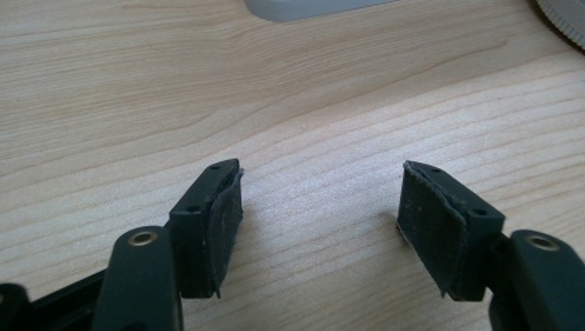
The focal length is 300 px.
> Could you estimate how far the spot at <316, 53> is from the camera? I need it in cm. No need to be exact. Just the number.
15
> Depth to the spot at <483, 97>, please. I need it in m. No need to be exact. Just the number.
0.14
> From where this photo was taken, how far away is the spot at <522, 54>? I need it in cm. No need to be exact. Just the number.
15
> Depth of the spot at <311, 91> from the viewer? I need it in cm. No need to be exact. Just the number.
14
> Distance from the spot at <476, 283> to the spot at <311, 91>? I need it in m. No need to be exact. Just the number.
0.10
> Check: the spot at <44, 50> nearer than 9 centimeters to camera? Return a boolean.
false
